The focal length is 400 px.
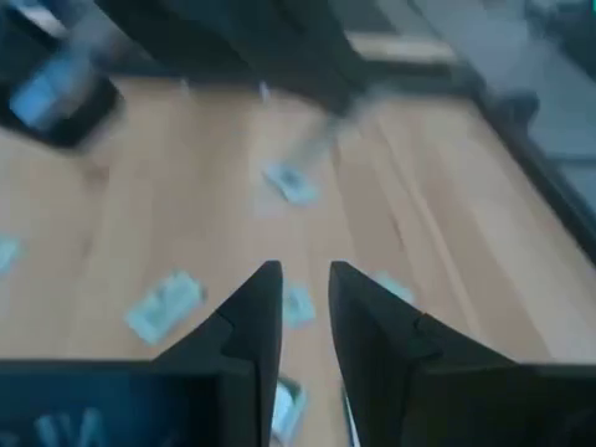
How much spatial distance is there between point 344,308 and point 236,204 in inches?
12.53

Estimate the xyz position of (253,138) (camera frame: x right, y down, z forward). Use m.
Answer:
(-0.054, -0.102, 0.480)

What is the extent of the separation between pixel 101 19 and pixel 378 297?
0.13 metres

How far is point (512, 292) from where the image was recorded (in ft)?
1.25

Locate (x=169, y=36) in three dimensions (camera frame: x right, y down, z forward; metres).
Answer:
(-0.044, -0.065, 0.135)

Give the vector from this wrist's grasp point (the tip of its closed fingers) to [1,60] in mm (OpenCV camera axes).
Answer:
(-98, -71, 12)

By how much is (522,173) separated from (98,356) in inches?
19.85

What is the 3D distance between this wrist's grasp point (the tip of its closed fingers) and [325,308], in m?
0.23

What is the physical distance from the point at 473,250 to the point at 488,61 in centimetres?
315.4

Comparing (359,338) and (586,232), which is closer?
(359,338)

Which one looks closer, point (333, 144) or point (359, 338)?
point (359, 338)

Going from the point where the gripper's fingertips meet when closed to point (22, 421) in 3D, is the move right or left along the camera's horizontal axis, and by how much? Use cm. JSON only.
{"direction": "left", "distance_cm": 2.7}

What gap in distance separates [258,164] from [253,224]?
9.1cm

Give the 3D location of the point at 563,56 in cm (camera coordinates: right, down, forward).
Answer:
(207.3, -131.1, 329.1)

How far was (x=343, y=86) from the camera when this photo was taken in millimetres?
111

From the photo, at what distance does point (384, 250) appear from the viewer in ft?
1.28

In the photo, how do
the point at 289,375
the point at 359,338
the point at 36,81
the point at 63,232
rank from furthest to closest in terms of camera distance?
the point at 63,232
the point at 289,375
the point at 36,81
the point at 359,338

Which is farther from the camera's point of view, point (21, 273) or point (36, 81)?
point (21, 273)

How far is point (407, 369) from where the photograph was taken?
0.209 ft

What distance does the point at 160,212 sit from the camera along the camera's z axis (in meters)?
0.38

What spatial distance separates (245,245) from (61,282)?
156 mm

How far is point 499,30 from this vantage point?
348.1 cm

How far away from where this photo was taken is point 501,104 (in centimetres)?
57.8

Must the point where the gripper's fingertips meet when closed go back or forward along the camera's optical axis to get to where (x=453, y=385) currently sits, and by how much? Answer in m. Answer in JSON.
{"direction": "back", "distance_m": 0.057}

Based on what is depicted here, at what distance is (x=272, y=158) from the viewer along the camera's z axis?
459 mm

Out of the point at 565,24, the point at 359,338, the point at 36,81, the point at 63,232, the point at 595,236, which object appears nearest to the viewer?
the point at 359,338

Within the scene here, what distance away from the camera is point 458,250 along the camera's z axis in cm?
40.6
